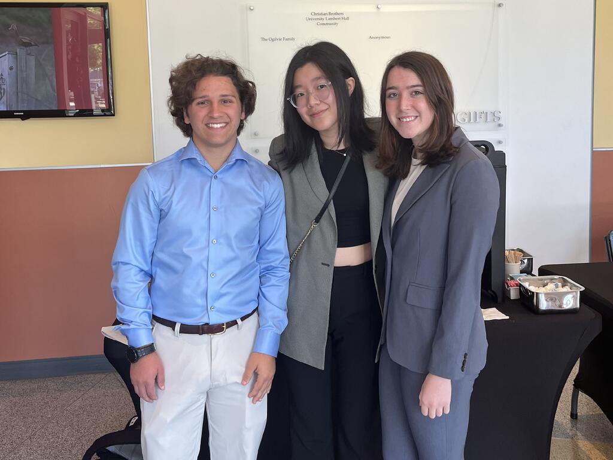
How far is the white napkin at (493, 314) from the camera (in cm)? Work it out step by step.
Edge pixels: (483, 318), (508, 316)
True size ≈ 9.2 cm
Apparent size = √((508 - 483)² + (318 - 316)²) = 25 px
Focal length ≈ 530 px
Depth = focal length × true size / apparent size = 530 × 9.2 / 25 = 195.0 cm
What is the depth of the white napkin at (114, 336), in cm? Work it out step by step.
Edge pixels: (101, 329), (127, 339)
True size ≈ 9.3 cm
Apparent size = √((127 - 101)² + (339 - 329)²) = 28 px
Depth = focal length × true size / apparent size = 530 × 9.3 / 28 = 176.0 cm
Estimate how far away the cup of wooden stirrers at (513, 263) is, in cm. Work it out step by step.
Edge pixels: (514, 249), (514, 275)
True size ≈ 10.6 cm
Apparent size = 275 - 249 = 26 px
Depth = focal length × true size / apparent size = 530 × 10.6 / 26 = 216.1 cm
